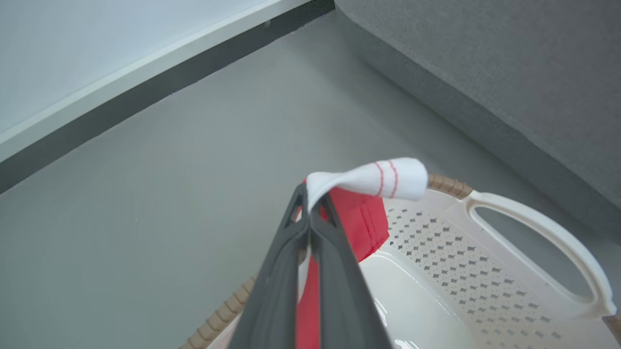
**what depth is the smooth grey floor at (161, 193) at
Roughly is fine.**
Around 0.32 metres

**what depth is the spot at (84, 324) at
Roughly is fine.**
Around 0.24 metres

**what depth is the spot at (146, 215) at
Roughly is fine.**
Around 0.30 metres

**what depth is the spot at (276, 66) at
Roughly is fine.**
Around 0.43 metres

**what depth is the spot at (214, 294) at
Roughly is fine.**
Around 0.27 metres

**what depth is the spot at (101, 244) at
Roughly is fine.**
Around 0.28 metres

